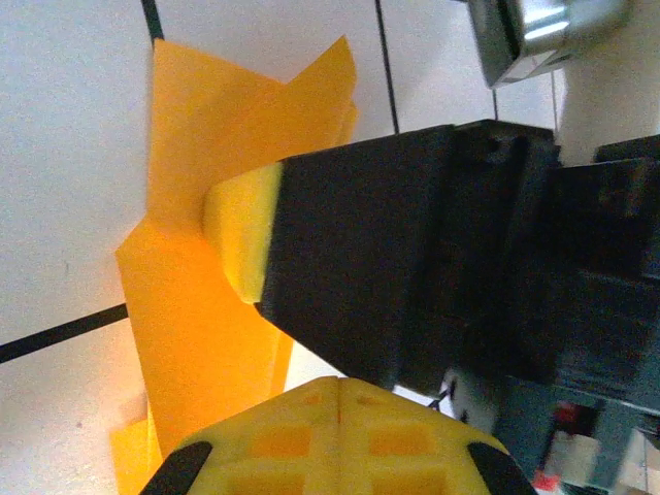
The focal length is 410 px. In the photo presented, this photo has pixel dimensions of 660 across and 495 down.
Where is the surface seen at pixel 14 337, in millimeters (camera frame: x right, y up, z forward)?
(-71, -20, 92)

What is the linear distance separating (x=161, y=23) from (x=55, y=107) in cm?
3.8

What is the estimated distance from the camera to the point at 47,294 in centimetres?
9.6

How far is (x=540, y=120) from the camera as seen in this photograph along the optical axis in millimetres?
294

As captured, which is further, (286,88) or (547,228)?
(286,88)

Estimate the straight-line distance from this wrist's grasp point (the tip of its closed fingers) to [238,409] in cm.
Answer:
5.1

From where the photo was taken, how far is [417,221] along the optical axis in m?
0.080

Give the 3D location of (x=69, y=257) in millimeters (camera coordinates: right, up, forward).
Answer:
(-63, -2, 99)

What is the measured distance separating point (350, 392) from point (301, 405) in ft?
0.035

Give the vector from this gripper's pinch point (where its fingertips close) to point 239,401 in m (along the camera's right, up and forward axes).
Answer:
(-0.030, -0.015, 0.038)

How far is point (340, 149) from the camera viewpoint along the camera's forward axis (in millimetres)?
85

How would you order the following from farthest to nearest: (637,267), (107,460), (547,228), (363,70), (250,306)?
(363,70) → (250,306) → (107,460) → (547,228) → (637,267)

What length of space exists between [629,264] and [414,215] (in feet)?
0.118

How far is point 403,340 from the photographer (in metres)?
0.086

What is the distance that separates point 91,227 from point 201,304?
0.037 metres

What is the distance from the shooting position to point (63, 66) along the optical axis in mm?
96

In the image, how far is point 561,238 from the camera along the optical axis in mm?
80

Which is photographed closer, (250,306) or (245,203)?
(245,203)

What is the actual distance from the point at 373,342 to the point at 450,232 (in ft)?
0.092

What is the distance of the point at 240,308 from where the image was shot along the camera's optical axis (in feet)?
0.429

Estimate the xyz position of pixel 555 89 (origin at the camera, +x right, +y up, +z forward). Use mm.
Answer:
(175, 124, 311)

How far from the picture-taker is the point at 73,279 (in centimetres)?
9.9

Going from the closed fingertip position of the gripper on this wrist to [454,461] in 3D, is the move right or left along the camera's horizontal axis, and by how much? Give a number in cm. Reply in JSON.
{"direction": "right", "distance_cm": 1.7}

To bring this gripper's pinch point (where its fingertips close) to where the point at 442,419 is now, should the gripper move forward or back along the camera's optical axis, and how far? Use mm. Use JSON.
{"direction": "back", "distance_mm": 22}

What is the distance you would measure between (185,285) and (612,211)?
0.104 metres

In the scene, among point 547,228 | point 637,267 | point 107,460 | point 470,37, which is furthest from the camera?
point 470,37

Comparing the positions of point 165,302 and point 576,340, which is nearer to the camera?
point 576,340
